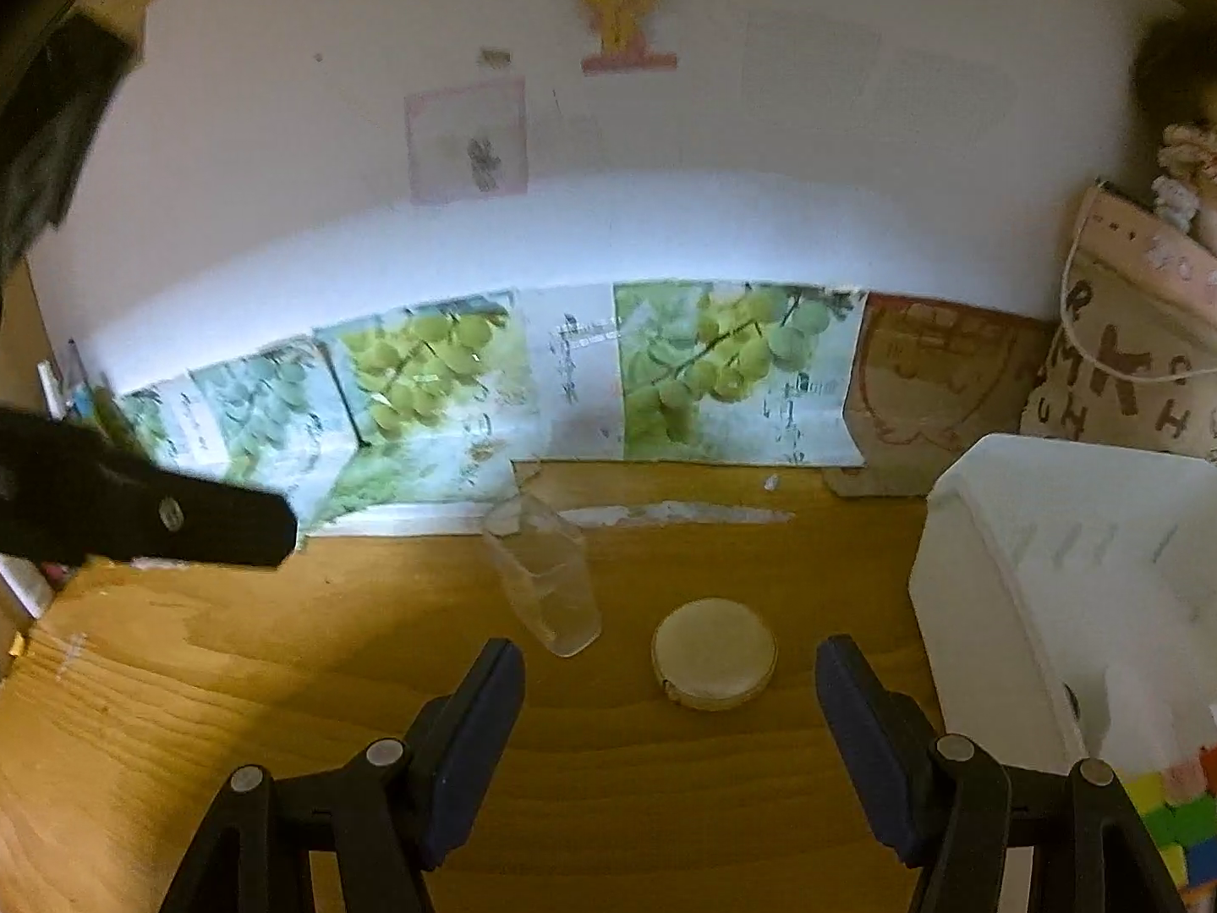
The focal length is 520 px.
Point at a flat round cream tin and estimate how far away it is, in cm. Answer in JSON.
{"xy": [715, 665], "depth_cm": 20.9}
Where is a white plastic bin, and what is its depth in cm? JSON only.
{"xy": [1002, 553], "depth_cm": 15.5}
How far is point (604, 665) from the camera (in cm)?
22.7
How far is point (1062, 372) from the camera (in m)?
0.285
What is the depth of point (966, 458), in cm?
21.2
